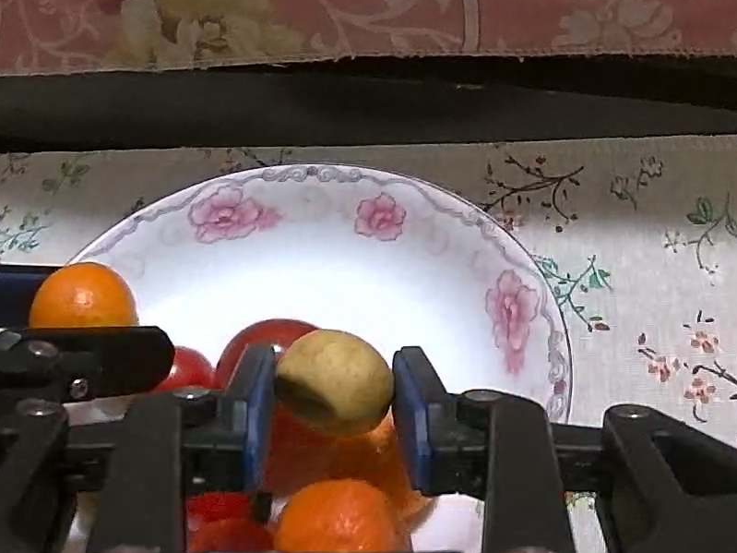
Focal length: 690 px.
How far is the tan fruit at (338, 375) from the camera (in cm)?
15.2
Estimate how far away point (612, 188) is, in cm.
25.8
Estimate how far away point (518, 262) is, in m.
0.210
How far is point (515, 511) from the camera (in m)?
0.067
